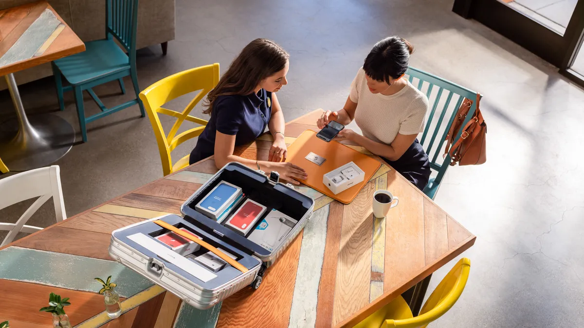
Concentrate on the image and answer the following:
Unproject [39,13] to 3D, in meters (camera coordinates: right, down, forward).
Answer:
(-1.52, -0.91, 2.92)

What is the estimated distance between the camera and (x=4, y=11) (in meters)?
2.92

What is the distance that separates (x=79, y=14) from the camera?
3.41m

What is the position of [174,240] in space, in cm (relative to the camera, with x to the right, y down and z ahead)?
(-37, 24, 153)

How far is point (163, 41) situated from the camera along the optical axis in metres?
3.96

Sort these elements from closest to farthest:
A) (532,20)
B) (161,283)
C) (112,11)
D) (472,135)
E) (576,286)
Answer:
(161,283) → (472,135) → (576,286) → (112,11) → (532,20)

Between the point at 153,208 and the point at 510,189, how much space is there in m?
2.44

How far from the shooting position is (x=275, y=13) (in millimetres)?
4777

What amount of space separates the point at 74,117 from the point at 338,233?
2.45 m

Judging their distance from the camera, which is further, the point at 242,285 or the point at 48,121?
the point at 48,121

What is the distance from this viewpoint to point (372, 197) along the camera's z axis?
1.97 m

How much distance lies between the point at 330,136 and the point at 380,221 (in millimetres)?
471

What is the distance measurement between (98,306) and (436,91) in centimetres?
324

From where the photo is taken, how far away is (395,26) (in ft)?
15.5

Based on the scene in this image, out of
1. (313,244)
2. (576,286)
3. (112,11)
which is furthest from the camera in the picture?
(112,11)

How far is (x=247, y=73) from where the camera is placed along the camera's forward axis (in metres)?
2.05

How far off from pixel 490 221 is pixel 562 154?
0.96m

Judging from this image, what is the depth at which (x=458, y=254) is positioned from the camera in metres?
1.79

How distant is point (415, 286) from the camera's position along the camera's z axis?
195cm

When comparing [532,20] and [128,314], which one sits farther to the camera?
[532,20]

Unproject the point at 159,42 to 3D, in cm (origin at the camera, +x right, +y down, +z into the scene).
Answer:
(-108, -99, 395)

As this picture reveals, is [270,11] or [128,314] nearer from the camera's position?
[128,314]

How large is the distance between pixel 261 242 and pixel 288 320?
11.2 inches
